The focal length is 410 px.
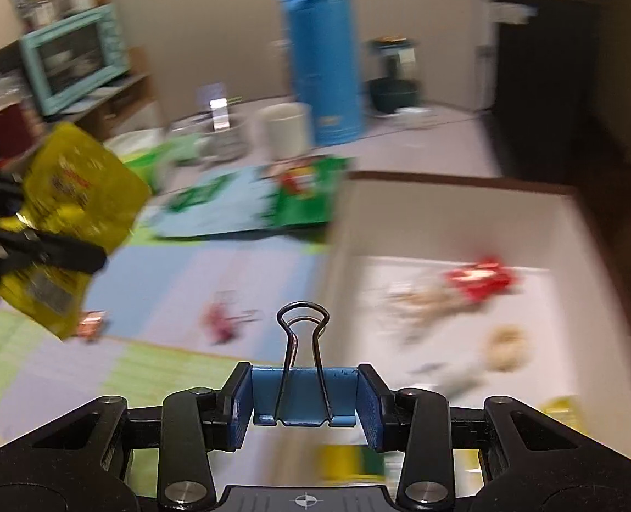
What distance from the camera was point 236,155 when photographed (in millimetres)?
736

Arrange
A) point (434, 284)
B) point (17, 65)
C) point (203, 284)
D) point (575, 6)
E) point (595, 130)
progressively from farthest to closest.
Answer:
point (595, 130), point (17, 65), point (575, 6), point (203, 284), point (434, 284)

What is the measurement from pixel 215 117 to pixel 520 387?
27.20 inches

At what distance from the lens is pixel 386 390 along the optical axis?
10.6cm

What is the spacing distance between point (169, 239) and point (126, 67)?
115.9 cm

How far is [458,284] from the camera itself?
1.332 ft

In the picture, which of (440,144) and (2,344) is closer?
(2,344)

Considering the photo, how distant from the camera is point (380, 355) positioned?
0.381 metres

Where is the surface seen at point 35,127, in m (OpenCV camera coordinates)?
(-0.812, -0.388, 0.956)

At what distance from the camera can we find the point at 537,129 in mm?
944

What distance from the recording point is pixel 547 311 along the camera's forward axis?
39.5 centimetres

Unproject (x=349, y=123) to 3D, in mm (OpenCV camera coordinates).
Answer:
(63, -245, 732)

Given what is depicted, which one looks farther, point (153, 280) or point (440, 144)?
point (440, 144)

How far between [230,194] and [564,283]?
43.5 centimetres

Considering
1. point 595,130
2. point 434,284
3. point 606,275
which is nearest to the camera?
point 606,275

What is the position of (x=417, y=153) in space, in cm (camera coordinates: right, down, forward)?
(18.1, -18.3, 70.0)

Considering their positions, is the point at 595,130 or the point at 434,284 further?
the point at 595,130

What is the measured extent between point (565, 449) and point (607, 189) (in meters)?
2.451

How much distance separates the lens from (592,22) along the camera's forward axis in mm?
709

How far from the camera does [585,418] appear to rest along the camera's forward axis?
0.920 feet

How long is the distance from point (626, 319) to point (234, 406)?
29.4cm

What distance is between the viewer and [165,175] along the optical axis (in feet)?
2.294

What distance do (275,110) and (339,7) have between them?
0.219m
